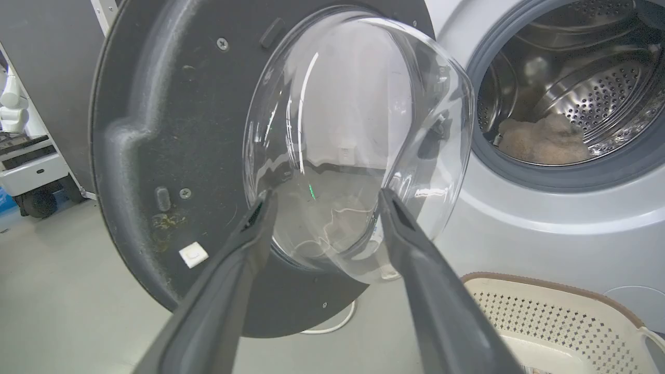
Operator: quick q: point x=106, y=117 farther from cam than point x=360, y=337? Answer yes or no.
Robot: no
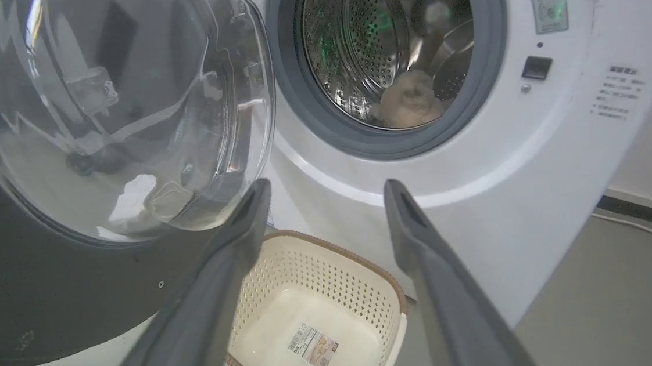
Operator: quick q: point x=502, y=232 farther from cam than point x=414, y=93? Answer yes or no.
Robot: no
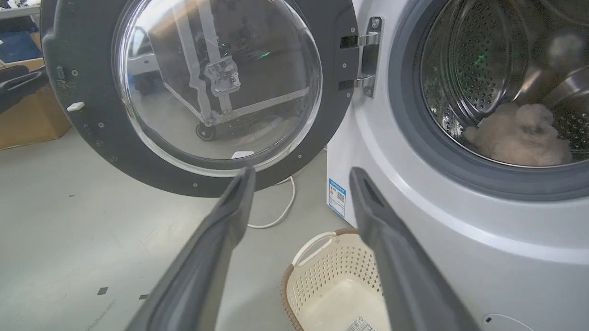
Operator: quick q: point x=330, y=296 farther from cam than point x=547, y=308? Answer yes or no.
Robot: yes
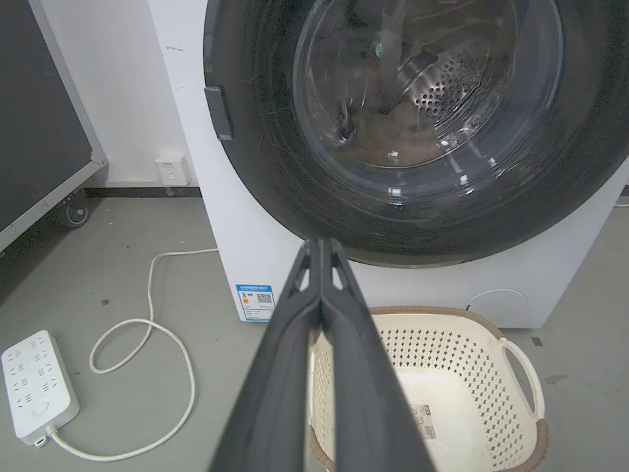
Operator: quick q: point x=128, y=361 farther from cam than point x=187, y=214? Answer yes or no.
Robot: no
